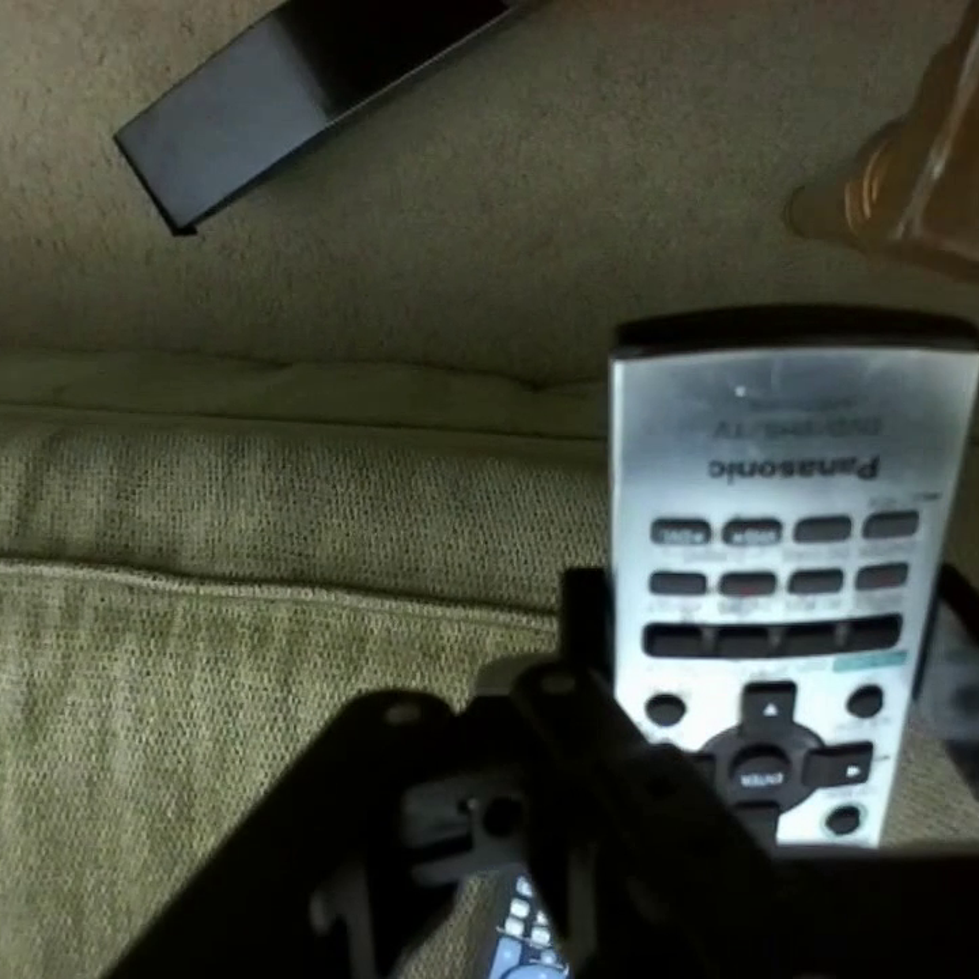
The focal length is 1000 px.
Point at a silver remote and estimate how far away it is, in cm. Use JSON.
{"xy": [789, 409], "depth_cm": 13.8}
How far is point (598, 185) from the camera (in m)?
0.759
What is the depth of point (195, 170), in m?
0.657
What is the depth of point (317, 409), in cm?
48.1
